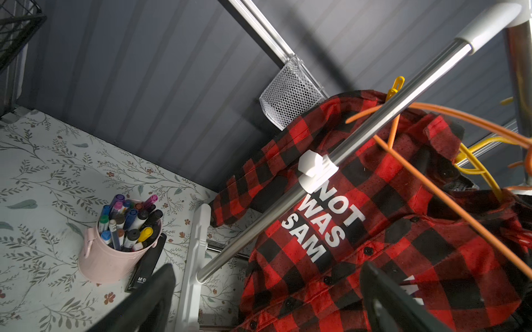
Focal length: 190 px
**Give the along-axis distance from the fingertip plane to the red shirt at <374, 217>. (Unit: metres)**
0.179 m

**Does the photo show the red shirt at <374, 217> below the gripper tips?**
no

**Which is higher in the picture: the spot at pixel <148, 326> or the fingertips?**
the fingertips

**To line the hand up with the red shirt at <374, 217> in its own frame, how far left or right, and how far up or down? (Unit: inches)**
7.1 in to the right; 4.9 in down

